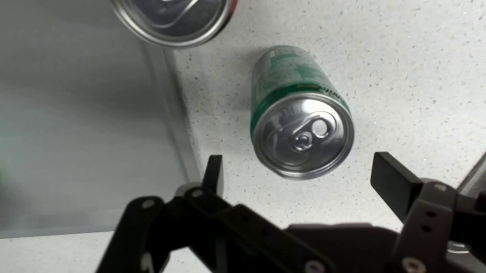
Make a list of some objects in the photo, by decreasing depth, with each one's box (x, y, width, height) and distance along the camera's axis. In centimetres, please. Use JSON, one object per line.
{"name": "gray metal tray", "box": [0, 0, 200, 238], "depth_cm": 26.6}
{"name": "green soda can", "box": [250, 46, 104, 134], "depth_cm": 14.5}

